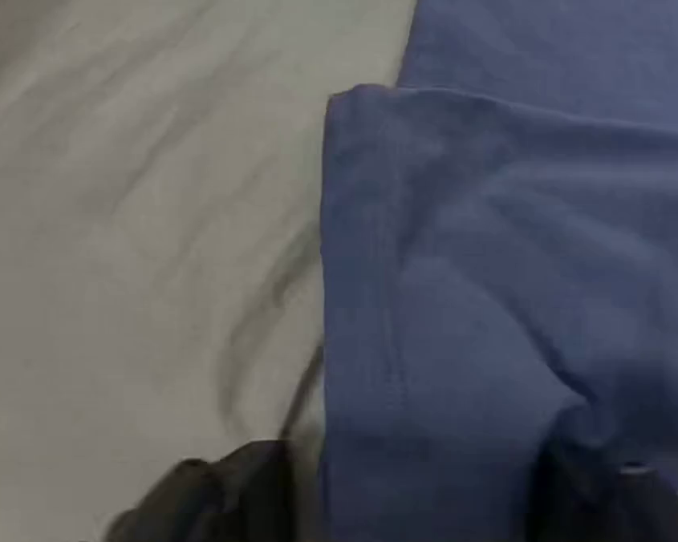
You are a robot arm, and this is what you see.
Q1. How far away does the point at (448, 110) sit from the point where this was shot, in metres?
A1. 0.171

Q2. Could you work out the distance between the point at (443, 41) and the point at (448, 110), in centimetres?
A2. 2.9

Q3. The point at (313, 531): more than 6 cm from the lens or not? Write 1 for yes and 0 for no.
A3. 1

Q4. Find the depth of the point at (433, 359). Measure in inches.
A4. 5.2

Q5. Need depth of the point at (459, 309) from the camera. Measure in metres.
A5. 0.141

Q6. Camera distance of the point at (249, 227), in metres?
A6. 0.134

